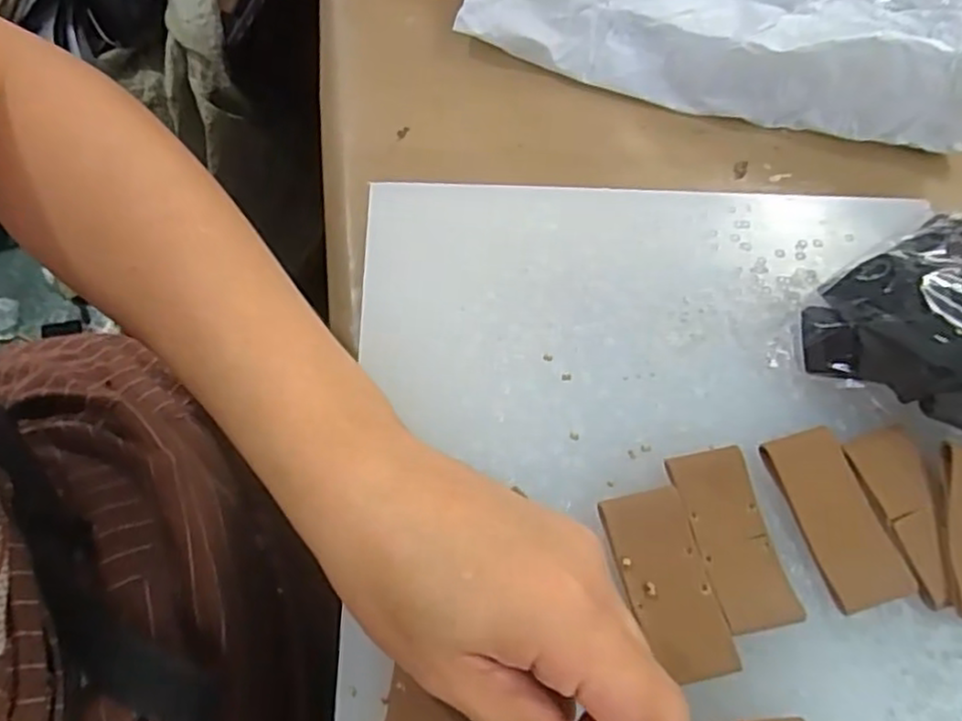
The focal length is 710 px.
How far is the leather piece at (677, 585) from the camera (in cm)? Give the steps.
Edge pixels: (633, 493), (702, 681)
True size: about 7.0 cm
Size in the image = sqrt((702 - 633)^2 + (681 - 493)^2) = 200 px
Distance = focal length * true size / size in the image = 710 * 7.0 / 200 = 24.9 cm
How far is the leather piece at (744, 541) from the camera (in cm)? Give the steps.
Edge pixels: (700, 453), (769, 630)
True size: about 6.8 cm
Size in the image = sqrt((769 - 700)^2 + (630 - 453)^2) = 190 px
Distance = focal length * true size / size in the image = 710 * 6.8 / 190 = 25.4 cm
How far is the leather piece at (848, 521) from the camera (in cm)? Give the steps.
Edge pixels: (795, 434), (881, 605)
True size: about 7.0 cm
Size in the image = sqrt((881 - 795)^2 + (605 - 434)^2) = 191 px
Distance = focal length * true size / size in the image = 710 * 7.0 / 191 = 26.0 cm
